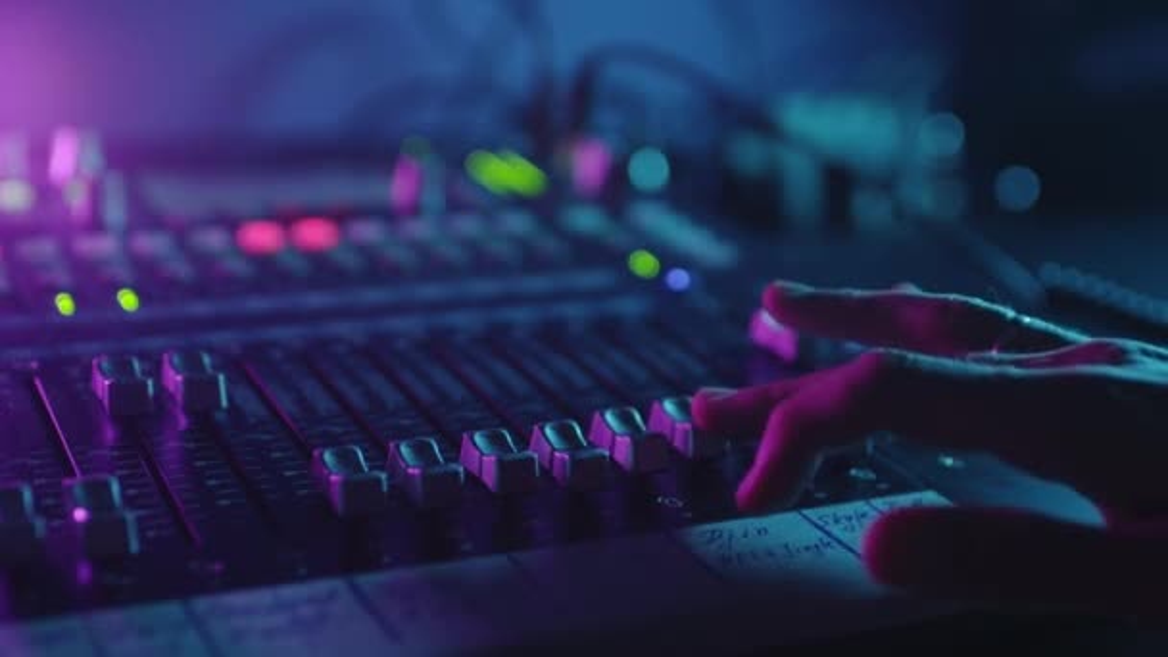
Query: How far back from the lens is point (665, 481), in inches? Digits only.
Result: 23.4
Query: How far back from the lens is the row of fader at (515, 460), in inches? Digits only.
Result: 22.6
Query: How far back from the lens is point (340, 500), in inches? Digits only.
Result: 21.9
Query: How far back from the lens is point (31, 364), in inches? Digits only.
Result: 25.7
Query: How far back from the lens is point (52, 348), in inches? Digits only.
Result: 26.2
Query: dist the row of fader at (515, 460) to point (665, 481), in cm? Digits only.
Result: 4.4
